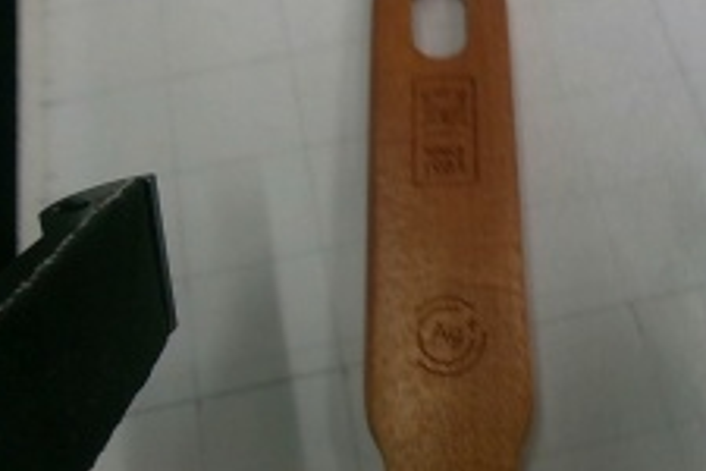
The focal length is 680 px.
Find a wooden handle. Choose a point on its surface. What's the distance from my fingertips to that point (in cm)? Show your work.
Where the fingertips would meet: pixel (474, 211), depth ≈ 11.2 cm
Wooden handle: pixel (447, 268), depth ≈ 10.8 cm
Forward = object depth − fingertip depth = 10.8 − 11.2 = -0.4 cm
Right of the fingertips ≈ -0.5 cm
Down from the fingertips ≈ 0.9 cm
Total distance = √(forward² + right² + down²) = √((-0.4)² + (-0.5)² + 0.9²) = 1.1 cm
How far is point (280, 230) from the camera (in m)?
0.117
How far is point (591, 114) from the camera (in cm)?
12.4
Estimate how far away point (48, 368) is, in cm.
6.5
